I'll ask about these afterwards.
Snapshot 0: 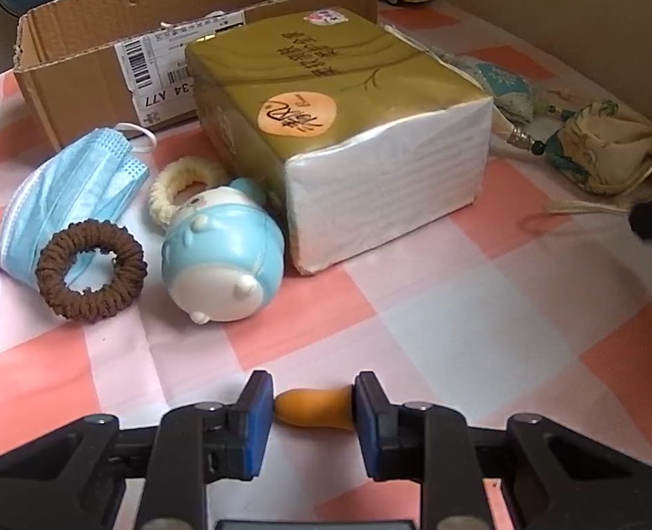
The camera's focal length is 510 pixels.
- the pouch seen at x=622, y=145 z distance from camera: 21.4 centimetres.
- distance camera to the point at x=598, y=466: 7.5 centimetres.
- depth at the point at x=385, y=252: 21.5 centimetres.
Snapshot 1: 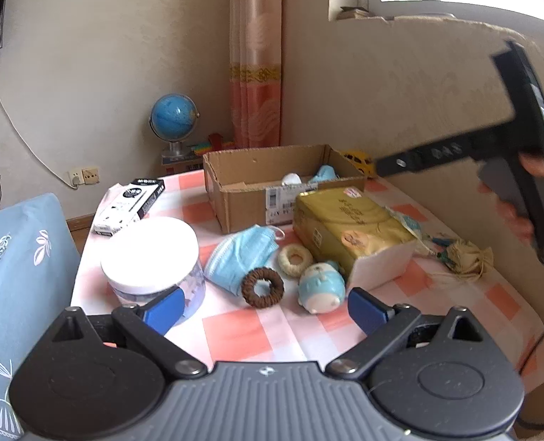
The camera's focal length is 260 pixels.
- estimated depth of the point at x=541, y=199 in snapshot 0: 23.2 centimetres.
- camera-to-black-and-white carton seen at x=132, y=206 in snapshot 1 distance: 38.1 centimetres.
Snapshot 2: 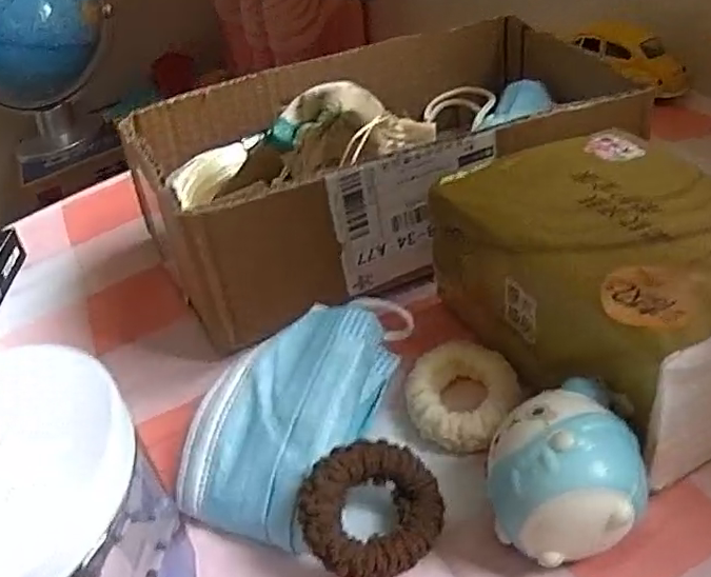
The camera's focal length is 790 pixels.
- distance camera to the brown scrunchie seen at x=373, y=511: 24.4 centimetres.
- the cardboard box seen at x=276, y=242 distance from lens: 30.6 centimetres.
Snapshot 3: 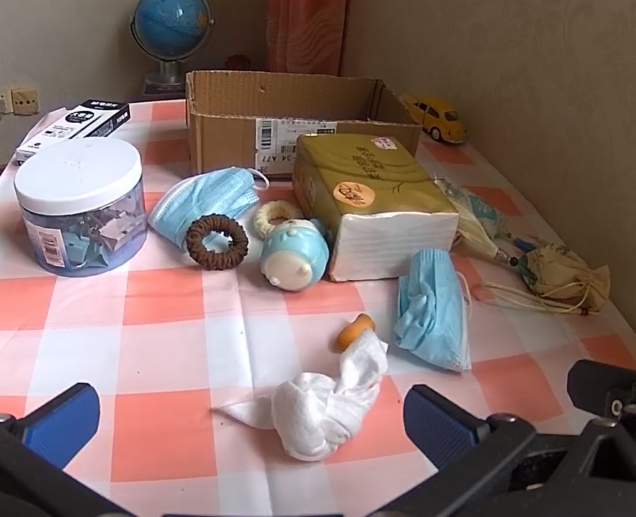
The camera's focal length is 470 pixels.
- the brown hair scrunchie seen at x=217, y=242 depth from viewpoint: 35.9 centimetres.
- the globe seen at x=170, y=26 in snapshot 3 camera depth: 103.6 centimetres.
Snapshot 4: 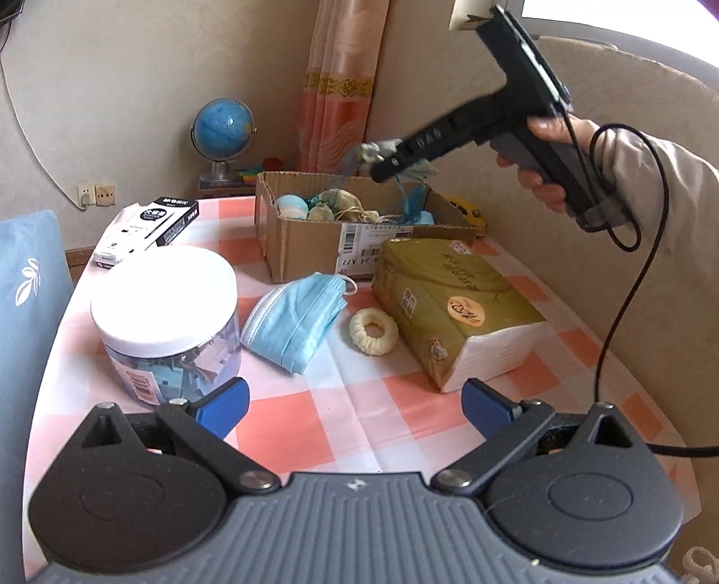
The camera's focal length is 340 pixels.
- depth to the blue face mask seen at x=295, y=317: 24.2 centimetres.
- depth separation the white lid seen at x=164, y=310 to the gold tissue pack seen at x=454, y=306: 6.3 centimetres.
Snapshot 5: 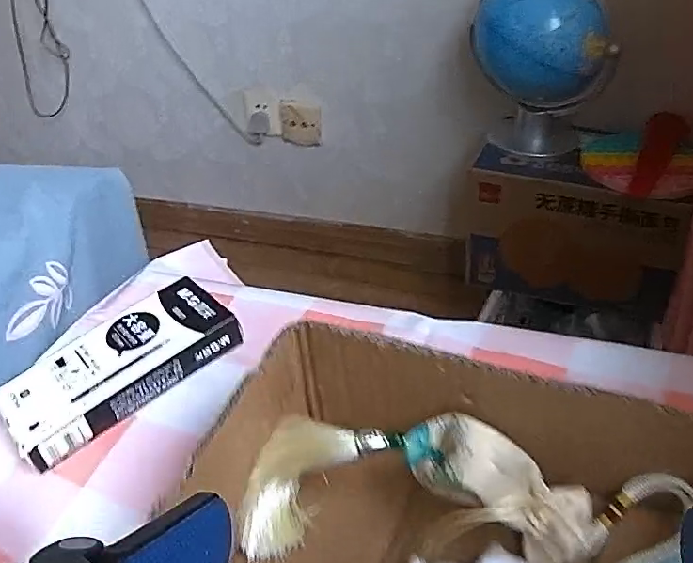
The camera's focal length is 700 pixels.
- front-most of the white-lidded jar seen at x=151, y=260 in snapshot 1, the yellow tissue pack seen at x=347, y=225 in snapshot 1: The white-lidded jar.
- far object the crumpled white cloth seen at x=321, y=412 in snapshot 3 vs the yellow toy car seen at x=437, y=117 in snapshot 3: The yellow toy car.
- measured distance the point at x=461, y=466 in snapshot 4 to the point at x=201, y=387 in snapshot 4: 18.0 centimetres.
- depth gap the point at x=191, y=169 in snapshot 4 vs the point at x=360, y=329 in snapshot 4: 81.6 centimetres.
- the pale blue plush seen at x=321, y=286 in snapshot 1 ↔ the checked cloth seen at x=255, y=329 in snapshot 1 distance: 7.5 centimetres.
